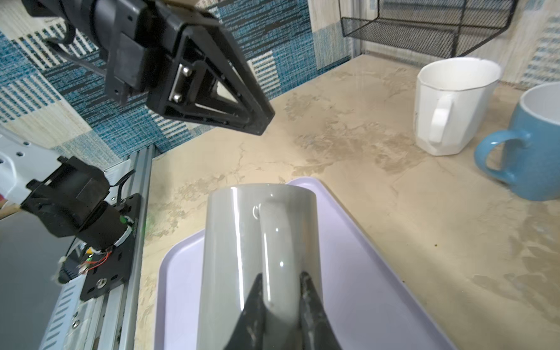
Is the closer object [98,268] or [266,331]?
[266,331]

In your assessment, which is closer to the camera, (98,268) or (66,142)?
(98,268)

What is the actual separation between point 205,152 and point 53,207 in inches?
11.43

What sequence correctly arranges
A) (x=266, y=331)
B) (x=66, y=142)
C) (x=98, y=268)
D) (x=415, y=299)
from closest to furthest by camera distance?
(x=266, y=331) → (x=415, y=299) → (x=98, y=268) → (x=66, y=142)

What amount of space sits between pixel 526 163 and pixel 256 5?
0.628m

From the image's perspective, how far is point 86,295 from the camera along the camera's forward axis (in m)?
0.333

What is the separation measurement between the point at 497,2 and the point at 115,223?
0.763 m

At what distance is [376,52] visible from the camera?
0.644 m

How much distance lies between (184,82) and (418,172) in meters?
0.332

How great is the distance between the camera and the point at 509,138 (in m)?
0.214

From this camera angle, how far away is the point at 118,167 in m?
0.609

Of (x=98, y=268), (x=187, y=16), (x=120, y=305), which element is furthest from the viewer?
(x=98, y=268)

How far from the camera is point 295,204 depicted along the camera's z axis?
0.110 metres

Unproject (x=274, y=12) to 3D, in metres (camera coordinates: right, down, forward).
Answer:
(-0.016, -0.427, 0.586)

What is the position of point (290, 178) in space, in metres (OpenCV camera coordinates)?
(0.019, 0.006, 0.389)

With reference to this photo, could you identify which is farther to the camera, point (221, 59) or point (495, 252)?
point (495, 252)

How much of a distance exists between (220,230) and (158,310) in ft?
0.833

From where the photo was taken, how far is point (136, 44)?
133 millimetres

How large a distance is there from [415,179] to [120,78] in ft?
1.178

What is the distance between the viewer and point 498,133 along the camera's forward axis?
0.218 meters

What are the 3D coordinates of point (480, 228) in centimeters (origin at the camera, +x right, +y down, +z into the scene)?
(23.3, 5.7, 24.7)

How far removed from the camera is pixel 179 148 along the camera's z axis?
0.593 metres

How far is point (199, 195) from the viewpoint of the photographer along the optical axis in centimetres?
43.0
